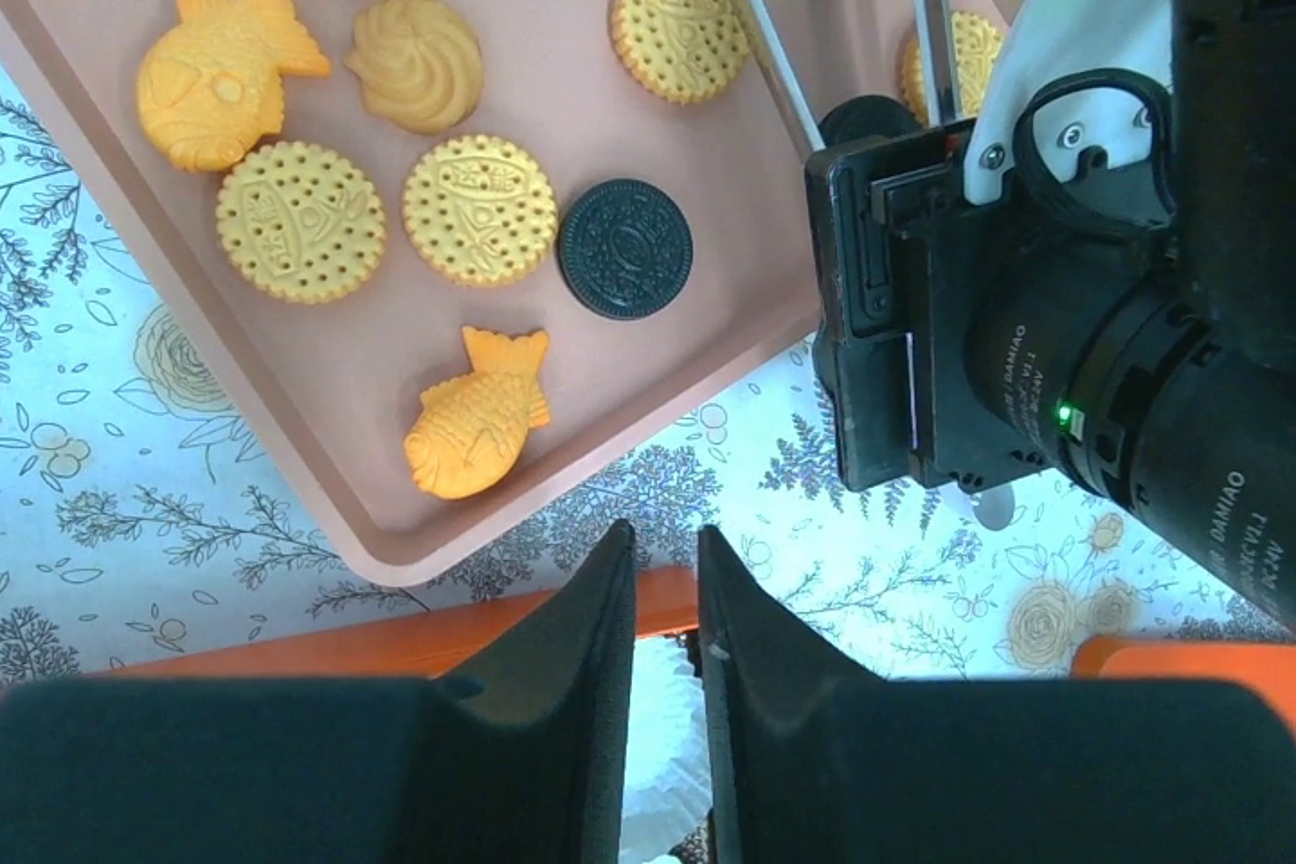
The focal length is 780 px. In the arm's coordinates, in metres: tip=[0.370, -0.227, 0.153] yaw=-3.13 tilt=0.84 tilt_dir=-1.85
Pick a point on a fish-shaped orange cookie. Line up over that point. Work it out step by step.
Fish-shaped orange cookie: pixel (483, 409)
Where the gripper would land: (570, 473)
Gap right in the image ~ -0.027 m
Gap up in the image ~ 0.021 m
Image right, in the arm's axes = (cos(yaw), sin(yaw)) = (cos(-3.13), sin(-3.13)) = (-1.000, -0.012)
Image up, in the arm's axes = (-sin(yaw), cos(yaw)) = (0.012, -1.000)
Move = gap right * image right + gap up * image up = -0.027 * (-1.000, -0.012) + 0.021 * (0.012, -1.000) = (0.027, -0.021) m
Target = tip + move = (0.370, -0.227) + (0.027, -0.021) = (0.397, -0.248) m
Length of the move = sqrt(0.027**2 + (-0.021)**2) = 0.034 m
Lined up to begin with (within 0.02 m)? 0.034 >= 0.02, so no
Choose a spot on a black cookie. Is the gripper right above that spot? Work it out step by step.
Black cookie: pixel (627, 238)
Where the gripper would land: (570, 473)
Gap right in the image ~ 0.021 m
Gap up in the image ~ 0.078 m
Image right, in the arm's axes = (cos(yaw), sin(yaw)) = (cos(-3.13), sin(-3.13)) = (-1.000, -0.012)
Image up, in the arm's axes = (-sin(yaw), cos(yaw)) = (0.012, -1.000)
Move = gap right * image right + gap up * image up = 0.021 * (-1.000, -0.012) + 0.078 * (0.012, -1.000) = (-0.020, -0.078) m
Target = tip + move = (0.370, -0.227) + (-0.020, -0.078) = (0.350, -0.305) m
Length of the move = sqrt((-0.020)**2 + (-0.078)**2) = 0.081 m
Lined up (within 0.02 m)? 0.081 >= 0.02, so no
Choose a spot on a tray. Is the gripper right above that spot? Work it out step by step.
Tray: pixel (324, 369)
Where the gripper would land: (570, 473)
Gap right in the image ~ -0.075 m
Gap up in the image ~ 0.033 m
Image right, in the arm's axes = (cos(yaw), sin(yaw)) = (cos(-3.13), sin(-3.13)) = (-1.000, -0.012)
Image up, in the arm's axes = (-sin(yaw), cos(yaw)) = (0.012, -1.000)
Move = gap right * image right + gap up * image up = -0.075 * (-1.000, -0.012) + 0.033 * (0.012, -1.000) = (0.075, -0.032) m
Target = tip + move = (0.370, -0.227) + (0.075, -0.032) = (0.445, -0.259) m
Length of the move = sqrt(0.075**2 + (-0.032)**2) = 0.082 m
Lined up (within 0.02 m)? 0.082 >= 0.02, so no
